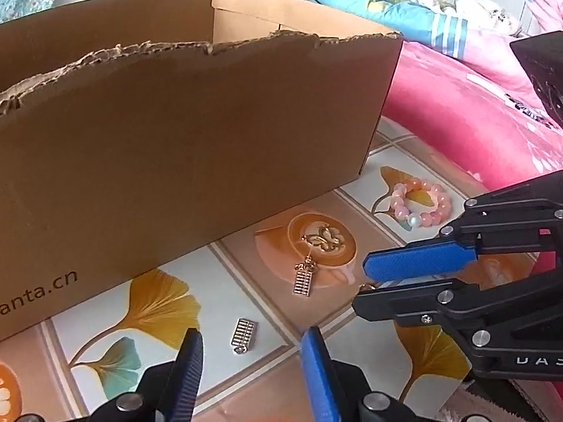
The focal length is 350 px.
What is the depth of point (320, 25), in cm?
20.8
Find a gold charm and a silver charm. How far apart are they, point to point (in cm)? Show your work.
Gold charm: at (304, 279), depth ≈ 17.8 cm
Silver charm: at (242, 335), depth ≈ 15.4 cm
Difference in the image plane ≈ 3.9 cm
Depth difference = 17.8 − 15.4 = 2.4 cm
Distance = √(difference in the image plane² + depth difference²) = √(3.9² + 2.4²) = 4.6 cm
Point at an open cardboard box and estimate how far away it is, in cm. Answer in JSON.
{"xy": [82, 165], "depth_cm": 10.9}
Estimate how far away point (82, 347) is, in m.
0.14
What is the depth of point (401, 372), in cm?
14.6
